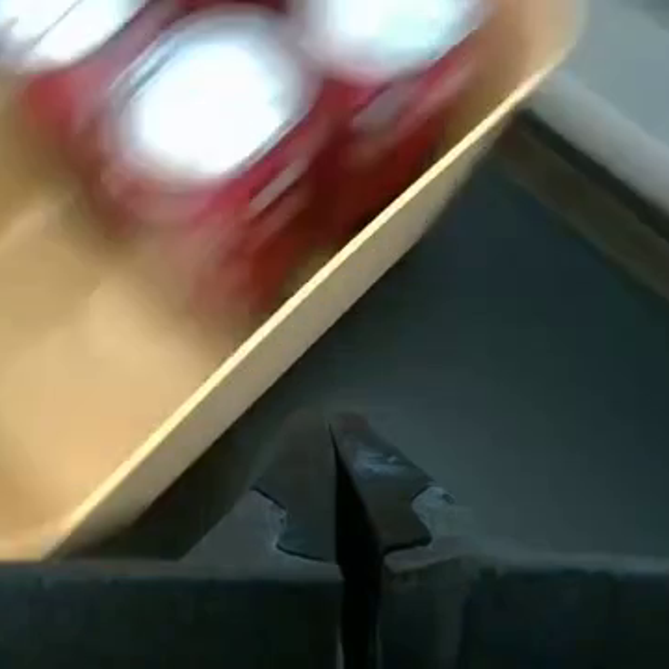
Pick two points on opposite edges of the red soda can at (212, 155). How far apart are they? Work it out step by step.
True span ≈ 6.4 cm
Opposite edges: (102, 142), (311, 168)
Span in the image = √((311 − 102)² + (168 − 142)²) = 211 px
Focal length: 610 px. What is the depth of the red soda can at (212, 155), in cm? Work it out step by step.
Distance from the camera = focal length × true span ÷ span in the image = 610 × 6.4 ÷ 211 = 18.5 cm
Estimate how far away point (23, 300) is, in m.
0.28
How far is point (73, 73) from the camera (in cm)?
18.8
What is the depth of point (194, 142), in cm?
17.5
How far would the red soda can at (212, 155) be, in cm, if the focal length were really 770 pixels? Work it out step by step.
Distance from the camera = focal length × true span ÷ span in the image = 770 × 6.4 ÷ 211 = 23.4 cm
